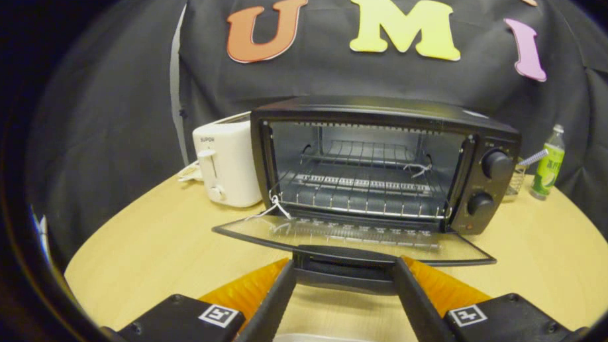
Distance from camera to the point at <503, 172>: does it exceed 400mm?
no

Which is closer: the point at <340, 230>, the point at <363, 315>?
point at <363, 315>

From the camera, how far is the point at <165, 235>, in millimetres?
314

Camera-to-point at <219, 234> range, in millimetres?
314

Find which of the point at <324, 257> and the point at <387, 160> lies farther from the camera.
point at <387, 160>

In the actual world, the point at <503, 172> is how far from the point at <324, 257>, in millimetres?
214

